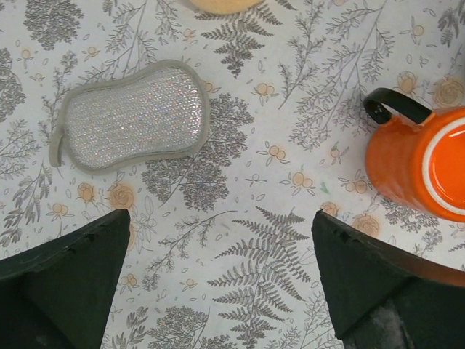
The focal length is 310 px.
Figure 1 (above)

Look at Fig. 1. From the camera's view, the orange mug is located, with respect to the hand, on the right.
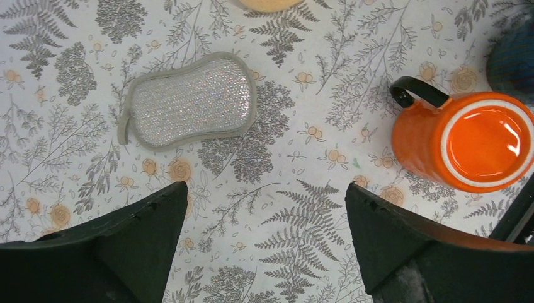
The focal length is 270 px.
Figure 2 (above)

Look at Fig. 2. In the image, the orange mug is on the right.
